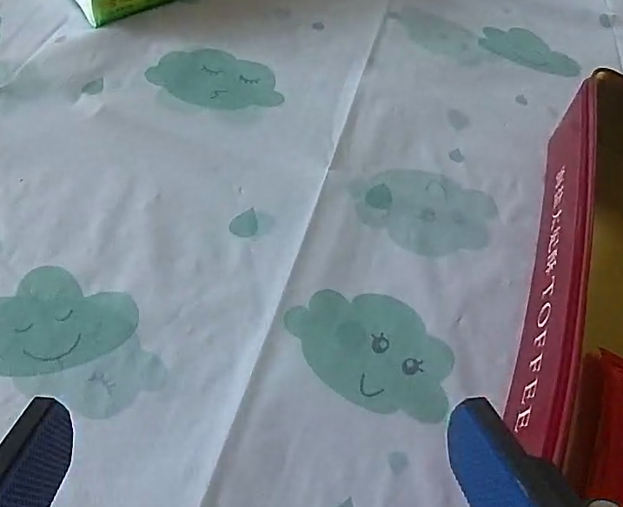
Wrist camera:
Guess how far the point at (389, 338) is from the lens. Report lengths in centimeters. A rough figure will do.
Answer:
20 cm
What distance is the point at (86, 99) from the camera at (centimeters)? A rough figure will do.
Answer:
24 cm
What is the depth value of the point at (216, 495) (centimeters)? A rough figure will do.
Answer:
16 cm
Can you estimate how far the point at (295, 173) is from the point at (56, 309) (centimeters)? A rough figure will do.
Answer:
12 cm
